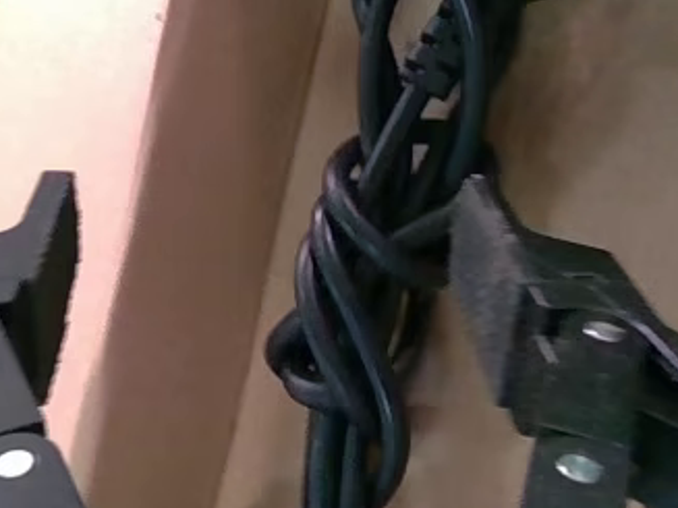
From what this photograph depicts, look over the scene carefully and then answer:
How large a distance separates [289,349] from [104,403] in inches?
2.23

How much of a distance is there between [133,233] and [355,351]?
7.3cm

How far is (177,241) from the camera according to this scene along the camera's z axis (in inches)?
10.39

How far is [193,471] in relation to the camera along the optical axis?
283 mm

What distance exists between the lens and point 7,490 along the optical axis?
0.090m

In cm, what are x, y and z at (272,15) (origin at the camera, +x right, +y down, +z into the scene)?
(-2.1, -7.3, 27.0)

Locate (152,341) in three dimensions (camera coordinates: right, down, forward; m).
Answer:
(-0.056, 0.026, 0.264)

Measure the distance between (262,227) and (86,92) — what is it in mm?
74

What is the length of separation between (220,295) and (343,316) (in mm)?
62

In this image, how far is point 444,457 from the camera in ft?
0.805

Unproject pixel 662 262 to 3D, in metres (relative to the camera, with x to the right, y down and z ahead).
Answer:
(0.071, 0.001, 0.212)

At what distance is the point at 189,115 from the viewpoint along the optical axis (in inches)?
10.19

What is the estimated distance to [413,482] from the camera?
0.828 ft

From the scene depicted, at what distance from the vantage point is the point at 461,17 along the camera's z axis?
219mm

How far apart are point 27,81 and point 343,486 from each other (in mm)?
192

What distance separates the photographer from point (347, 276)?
228 millimetres

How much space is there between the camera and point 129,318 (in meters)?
0.257

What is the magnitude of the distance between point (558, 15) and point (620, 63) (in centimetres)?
2.0
